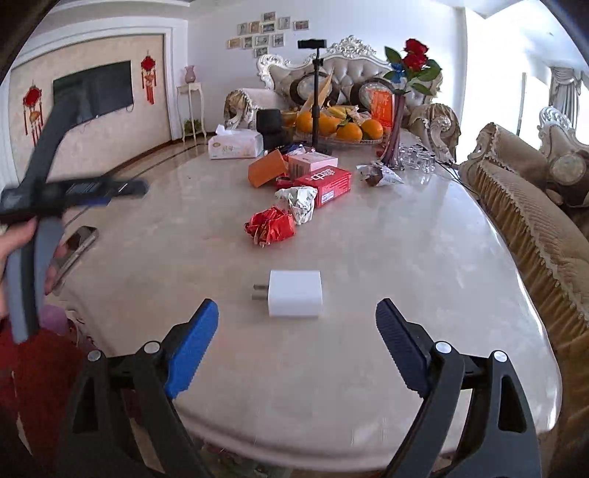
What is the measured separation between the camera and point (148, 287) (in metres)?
0.205

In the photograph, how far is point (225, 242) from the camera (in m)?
0.272

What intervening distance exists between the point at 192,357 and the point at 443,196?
1.675ft

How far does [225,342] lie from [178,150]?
337.4 cm

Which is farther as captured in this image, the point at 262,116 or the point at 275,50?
the point at 275,50

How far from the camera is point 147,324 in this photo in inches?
6.66

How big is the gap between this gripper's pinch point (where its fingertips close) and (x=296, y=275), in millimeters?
62

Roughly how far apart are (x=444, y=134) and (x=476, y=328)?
4.774 ft

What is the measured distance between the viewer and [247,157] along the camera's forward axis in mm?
562

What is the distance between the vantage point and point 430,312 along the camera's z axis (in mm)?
186

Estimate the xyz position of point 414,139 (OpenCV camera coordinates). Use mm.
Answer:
(596, -520, 961)

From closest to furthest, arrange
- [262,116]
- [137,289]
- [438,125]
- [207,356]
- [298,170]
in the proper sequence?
[207,356]
[137,289]
[298,170]
[262,116]
[438,125]

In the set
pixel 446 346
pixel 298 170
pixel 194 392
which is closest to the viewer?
pixel 446 346

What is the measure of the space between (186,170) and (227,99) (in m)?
1.291

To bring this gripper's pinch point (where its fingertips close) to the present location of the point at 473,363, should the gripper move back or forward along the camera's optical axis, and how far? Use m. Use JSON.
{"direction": "back", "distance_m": 0.074}

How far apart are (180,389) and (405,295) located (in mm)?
210

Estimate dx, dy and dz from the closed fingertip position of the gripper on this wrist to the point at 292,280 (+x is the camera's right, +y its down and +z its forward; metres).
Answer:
(-0.005, -0.004, 0.057)

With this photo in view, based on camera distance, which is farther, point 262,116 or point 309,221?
point 262,116

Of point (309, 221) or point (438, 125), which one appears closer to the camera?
point (309, 221)

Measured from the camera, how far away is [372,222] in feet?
1.026

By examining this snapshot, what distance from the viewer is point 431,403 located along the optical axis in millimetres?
41

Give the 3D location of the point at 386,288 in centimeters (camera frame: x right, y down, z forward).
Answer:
(9.0, 4.8, 21.3)

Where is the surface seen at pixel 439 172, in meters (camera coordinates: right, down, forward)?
(0.410, -0.200, 0.541)

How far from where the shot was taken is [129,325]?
16.4cm

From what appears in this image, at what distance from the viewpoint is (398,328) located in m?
0.081

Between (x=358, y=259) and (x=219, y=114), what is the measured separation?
11.678 feet

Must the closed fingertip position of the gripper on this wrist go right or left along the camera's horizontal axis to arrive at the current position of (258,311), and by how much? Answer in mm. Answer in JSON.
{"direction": "left", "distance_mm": 35}
